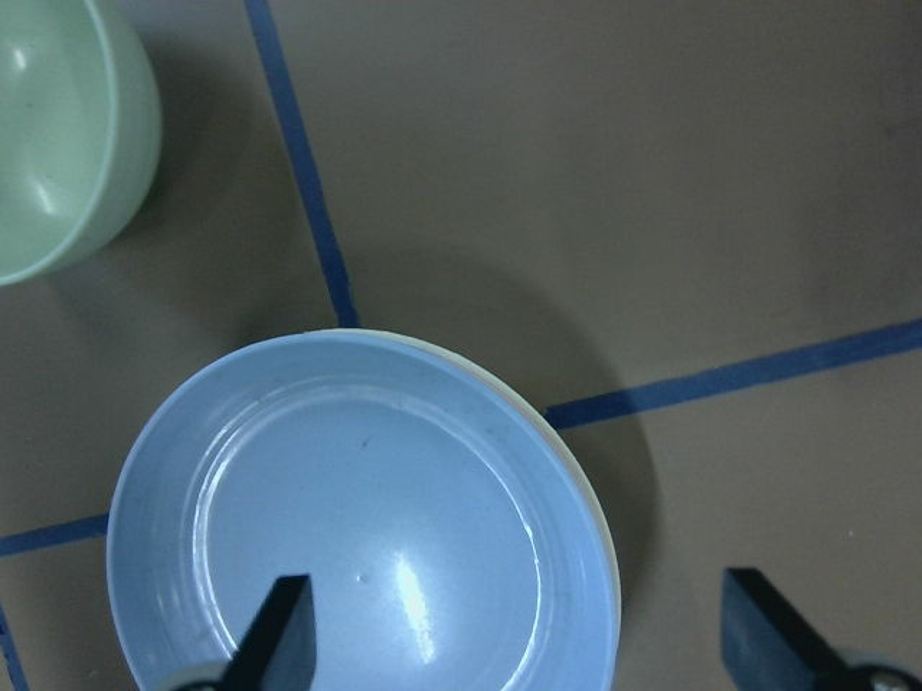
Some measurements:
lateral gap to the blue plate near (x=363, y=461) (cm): 5.4 left
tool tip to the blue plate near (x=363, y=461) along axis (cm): 11.8
